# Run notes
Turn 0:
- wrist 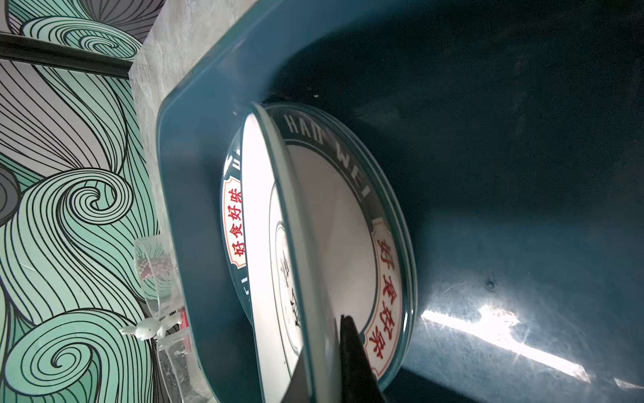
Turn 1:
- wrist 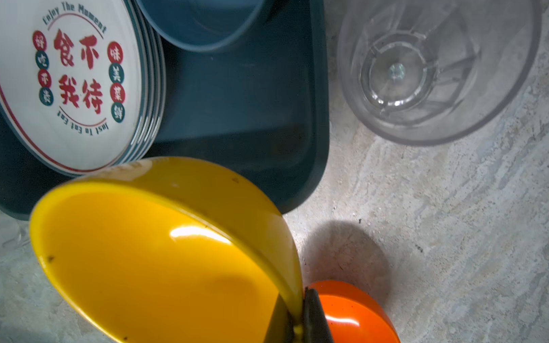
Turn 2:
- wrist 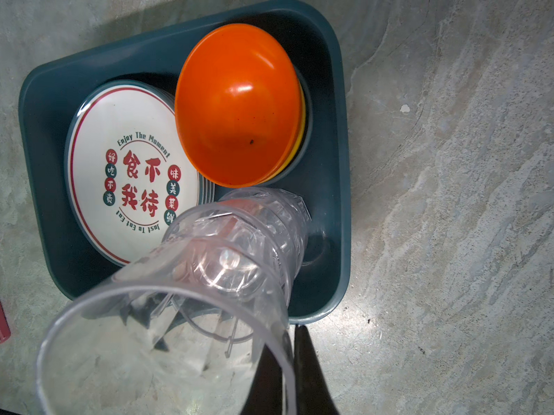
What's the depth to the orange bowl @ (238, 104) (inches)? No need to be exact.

8 in

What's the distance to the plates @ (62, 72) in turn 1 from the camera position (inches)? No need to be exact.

10 in

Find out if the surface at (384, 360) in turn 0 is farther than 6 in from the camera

No

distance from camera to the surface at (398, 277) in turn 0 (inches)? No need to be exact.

4 in

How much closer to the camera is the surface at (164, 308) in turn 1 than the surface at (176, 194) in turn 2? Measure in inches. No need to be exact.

5 in

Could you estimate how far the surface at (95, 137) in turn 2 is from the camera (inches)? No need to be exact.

12 in

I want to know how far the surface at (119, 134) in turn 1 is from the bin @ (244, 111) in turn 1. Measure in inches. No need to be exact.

5 in

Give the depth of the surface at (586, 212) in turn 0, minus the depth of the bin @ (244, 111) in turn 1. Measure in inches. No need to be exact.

-5 in

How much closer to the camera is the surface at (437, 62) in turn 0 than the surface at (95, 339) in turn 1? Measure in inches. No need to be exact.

11 in

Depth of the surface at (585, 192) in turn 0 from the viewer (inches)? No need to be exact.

3 in

